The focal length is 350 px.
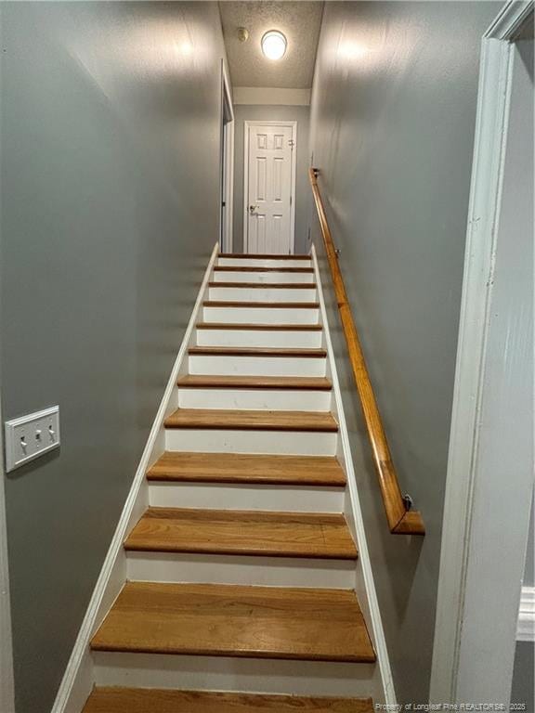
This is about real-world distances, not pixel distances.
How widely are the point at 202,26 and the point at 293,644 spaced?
370cm

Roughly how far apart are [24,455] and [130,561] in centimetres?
80

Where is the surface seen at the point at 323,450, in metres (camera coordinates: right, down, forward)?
(0.29, 0.49, 1.80)

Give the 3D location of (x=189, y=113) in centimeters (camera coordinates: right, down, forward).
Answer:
(-51, -158, 226)

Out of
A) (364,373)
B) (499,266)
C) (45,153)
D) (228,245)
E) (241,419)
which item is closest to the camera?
(499,266)

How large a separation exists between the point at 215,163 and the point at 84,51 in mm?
2422

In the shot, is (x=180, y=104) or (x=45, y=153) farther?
(x=180, y=104)

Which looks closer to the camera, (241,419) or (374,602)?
(374,602)

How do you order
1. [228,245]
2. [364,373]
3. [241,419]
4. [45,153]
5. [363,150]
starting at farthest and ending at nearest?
[228,245] > [241,419] > [363,150] > [364,373] > [45,153]

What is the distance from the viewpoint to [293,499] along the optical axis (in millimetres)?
1572

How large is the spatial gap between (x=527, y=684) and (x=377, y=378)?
2.72ft

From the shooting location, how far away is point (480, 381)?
2.16 ft

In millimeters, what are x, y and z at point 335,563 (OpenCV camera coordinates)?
(266, 806, 1354)

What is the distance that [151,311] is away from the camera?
1.67 meters

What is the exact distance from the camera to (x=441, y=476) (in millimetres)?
776

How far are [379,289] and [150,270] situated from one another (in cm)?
104

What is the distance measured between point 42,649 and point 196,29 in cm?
336

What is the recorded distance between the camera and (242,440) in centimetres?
179

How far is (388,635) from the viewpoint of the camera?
107 cm

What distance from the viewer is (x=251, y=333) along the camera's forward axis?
246 centimetres

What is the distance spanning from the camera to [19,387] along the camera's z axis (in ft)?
2.68

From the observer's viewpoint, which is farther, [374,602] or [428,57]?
[374,602]

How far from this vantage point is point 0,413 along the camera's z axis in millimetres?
760
